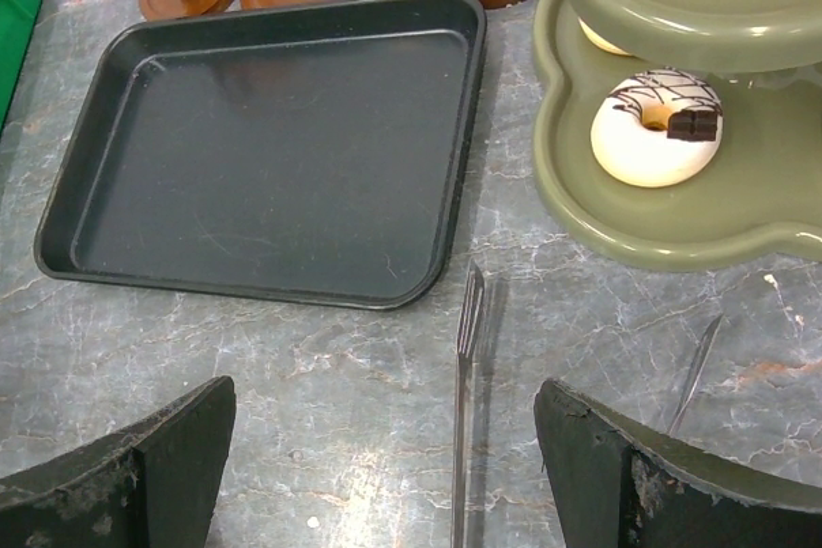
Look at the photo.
The remaining forward travel before the fingers are even with the black tray @ (266, 155) is 11.2 inches.
The separation between the fingertips and the white doughnut @ (634, 148) measures 9.1 inches.
With respect to the gripper tips, the lateral displacement of the black tray @ (266, 155) is 3.5 inches to the left.
